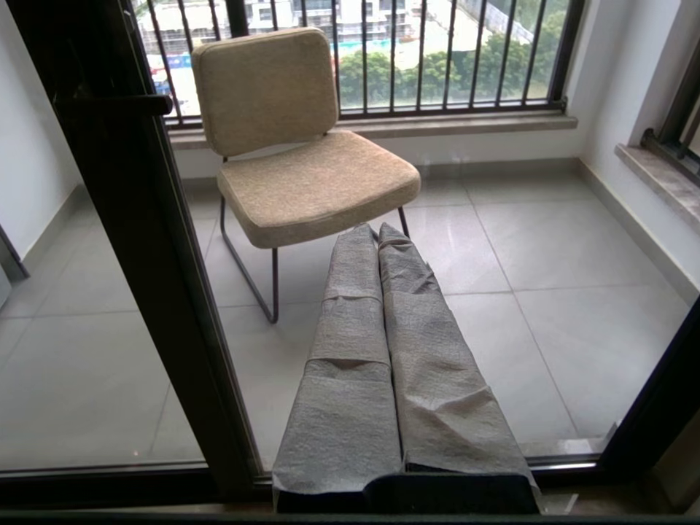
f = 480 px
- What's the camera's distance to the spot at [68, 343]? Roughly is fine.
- 5 feet
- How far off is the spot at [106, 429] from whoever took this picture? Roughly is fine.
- 5 feet
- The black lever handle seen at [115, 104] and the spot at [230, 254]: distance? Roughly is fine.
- 5 feet
